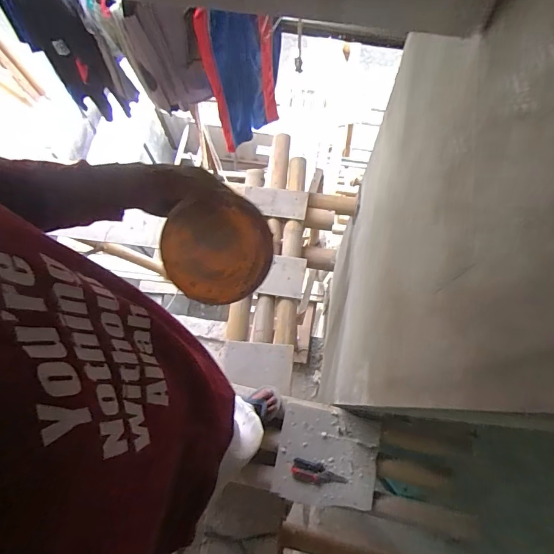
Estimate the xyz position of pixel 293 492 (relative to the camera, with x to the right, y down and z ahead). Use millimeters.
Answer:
(54, 718, 1381)

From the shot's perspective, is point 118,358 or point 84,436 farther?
point 118,358

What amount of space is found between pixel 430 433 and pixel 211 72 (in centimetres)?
173.7

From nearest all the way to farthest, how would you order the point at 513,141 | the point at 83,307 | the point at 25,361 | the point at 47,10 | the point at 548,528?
the point at 25,361, the point at 83,307, the point at 513,141, the point at 548,528, the point at 47,10

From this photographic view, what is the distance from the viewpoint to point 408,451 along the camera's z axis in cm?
139.1

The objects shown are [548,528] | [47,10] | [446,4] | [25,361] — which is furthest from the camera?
[47,10]

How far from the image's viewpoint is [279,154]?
1741 mm

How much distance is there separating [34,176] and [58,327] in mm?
287

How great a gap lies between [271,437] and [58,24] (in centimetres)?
187.2

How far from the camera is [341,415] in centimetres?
143.3

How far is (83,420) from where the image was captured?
0.26m

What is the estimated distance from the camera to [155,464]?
0.37m

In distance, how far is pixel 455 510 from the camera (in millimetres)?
1331

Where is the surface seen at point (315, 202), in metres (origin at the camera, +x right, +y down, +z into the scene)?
(0.173, -0.333, 1.850)

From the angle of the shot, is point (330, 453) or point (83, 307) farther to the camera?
point (330, 453)

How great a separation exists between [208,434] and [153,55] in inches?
71.24

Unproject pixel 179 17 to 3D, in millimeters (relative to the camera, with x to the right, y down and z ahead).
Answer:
(-382, -1014, 1621)

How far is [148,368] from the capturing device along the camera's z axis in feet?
1.33

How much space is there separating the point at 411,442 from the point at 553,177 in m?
1.29

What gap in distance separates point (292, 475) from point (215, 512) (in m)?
0.37

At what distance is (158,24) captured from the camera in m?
1.67

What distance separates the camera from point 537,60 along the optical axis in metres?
0.34

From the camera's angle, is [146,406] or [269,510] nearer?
[146,406]
